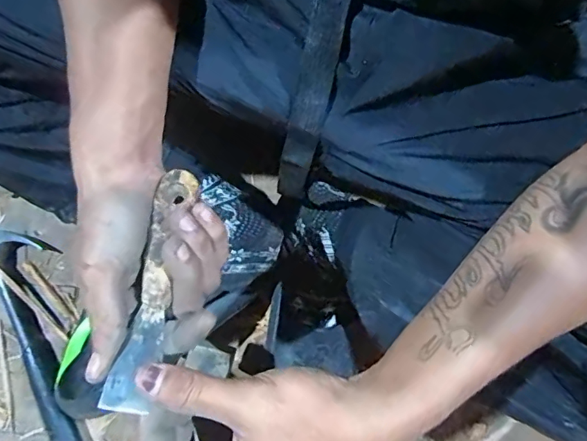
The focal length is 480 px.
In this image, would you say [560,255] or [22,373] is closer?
[560,255]

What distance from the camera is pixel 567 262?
26.5 centimetres

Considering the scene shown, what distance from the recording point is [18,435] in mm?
572

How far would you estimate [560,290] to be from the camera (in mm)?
266

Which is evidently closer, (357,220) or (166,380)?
(166,380)

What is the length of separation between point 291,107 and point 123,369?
0.669 feet

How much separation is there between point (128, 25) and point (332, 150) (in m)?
0.162

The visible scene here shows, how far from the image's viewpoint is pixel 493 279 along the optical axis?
0.275 meters

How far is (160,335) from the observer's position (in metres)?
0.283

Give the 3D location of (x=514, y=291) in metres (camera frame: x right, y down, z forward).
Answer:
(0.122, 0.039, 0.267)

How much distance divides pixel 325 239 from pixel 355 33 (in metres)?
0.212

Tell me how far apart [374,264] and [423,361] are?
7.30 inches

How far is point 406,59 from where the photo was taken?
1.061 ft

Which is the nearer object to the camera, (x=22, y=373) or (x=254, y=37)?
(x=254, y=37)

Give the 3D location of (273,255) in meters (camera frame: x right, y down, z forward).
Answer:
(-0.021, 0.037, 0.513)

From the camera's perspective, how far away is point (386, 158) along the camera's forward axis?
349 mm

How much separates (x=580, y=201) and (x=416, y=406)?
0.480ft

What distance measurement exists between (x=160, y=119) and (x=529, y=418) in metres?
0.389

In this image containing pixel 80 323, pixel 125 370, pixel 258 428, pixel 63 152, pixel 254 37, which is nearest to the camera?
pixel 258 428

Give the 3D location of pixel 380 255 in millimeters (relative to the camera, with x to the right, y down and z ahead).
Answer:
(81, 32, 449)

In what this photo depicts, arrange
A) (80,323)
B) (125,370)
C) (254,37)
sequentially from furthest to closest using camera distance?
1. (80,323)
2. (254,37)
3. (125,370)

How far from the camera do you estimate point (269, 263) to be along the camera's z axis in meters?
0.512

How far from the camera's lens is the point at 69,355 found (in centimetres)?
54.8
